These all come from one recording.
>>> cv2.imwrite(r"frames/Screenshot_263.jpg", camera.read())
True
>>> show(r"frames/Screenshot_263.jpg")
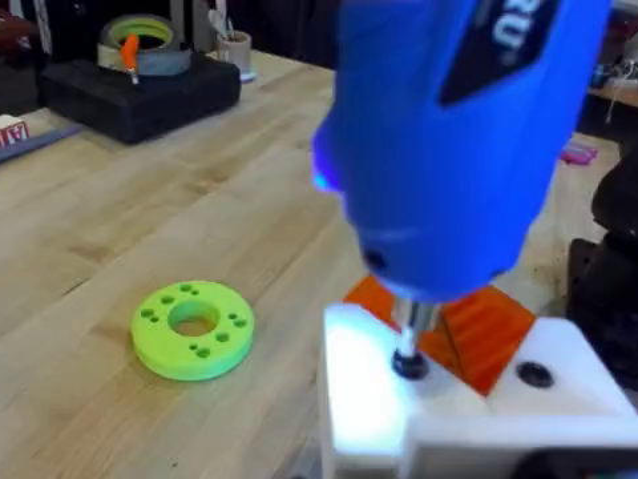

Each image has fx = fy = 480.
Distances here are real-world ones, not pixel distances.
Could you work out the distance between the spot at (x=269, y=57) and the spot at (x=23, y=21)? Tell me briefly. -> Estimated: 0.869 m.
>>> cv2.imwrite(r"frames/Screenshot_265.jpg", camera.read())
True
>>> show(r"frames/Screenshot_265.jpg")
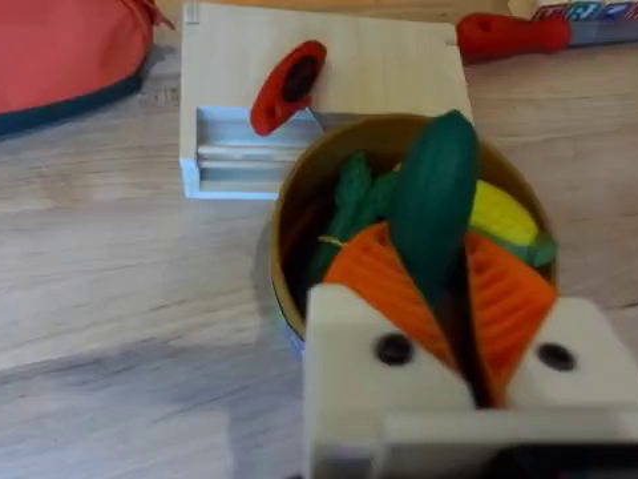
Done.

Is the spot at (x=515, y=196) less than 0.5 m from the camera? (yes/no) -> Yes
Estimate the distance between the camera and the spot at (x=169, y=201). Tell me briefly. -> 0.331 m, roughly.
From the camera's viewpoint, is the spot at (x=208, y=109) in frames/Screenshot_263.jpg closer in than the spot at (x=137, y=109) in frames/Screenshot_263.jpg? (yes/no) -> No
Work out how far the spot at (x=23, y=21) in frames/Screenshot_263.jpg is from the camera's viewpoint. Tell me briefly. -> Depth: 1.369 m.
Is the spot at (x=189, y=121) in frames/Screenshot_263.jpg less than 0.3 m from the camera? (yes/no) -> No
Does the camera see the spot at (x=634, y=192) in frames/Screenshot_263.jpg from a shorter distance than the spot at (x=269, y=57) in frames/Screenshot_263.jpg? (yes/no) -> Yes
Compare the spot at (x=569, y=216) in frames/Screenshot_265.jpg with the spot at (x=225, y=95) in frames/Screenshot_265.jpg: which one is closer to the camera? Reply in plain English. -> The spot at (x=225, y=95) in frames/Screenshot_265.jpg, by the look of it.
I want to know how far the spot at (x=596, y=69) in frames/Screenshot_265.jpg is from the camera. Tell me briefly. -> Its depth is about 0.487 m.
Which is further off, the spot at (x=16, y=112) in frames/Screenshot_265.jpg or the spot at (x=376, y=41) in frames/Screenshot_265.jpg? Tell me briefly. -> It would be the spot at (x=376, y=41) in frames/Screenshot_265.jpg.
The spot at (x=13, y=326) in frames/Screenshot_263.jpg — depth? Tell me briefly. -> It's roughly 0.353 m from the lens.
